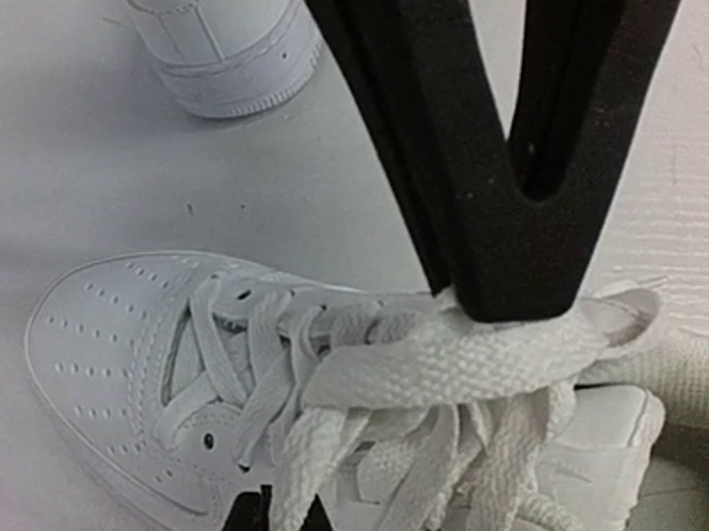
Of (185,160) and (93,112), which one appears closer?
(185,160)

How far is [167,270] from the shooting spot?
18.0 centimetres

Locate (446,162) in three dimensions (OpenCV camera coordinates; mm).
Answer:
(10, -11, 65)

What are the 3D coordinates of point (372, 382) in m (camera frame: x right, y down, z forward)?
(0.002, 0.015, 0.077)

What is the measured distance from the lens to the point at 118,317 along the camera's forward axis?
0.575 ft

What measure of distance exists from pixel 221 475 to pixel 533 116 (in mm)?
114

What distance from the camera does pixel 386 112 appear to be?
72mm

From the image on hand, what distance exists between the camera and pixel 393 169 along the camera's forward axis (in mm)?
74

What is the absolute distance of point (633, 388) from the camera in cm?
10.9

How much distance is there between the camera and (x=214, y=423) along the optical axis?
144mm

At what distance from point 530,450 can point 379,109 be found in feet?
0.188

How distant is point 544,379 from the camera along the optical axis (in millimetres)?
75

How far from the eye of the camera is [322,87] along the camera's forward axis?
268mm

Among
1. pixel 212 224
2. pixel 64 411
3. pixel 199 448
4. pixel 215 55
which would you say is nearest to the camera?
pixel 199 448

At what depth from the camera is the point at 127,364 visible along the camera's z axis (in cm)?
16.6

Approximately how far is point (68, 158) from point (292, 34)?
0.436 feet

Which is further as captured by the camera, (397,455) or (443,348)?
(397,455)

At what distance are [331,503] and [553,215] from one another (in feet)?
0.253

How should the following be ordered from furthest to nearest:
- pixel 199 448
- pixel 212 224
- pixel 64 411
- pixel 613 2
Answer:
pixel 212 224, pixel 64 411, pixel 199 448, pixel 613 2

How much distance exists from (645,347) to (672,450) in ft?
0.253

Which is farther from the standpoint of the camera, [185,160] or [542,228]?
[185,160]

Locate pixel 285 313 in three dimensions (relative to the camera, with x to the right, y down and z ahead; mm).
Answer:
(-16, 11, 139)

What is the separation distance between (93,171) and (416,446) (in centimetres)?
23.1
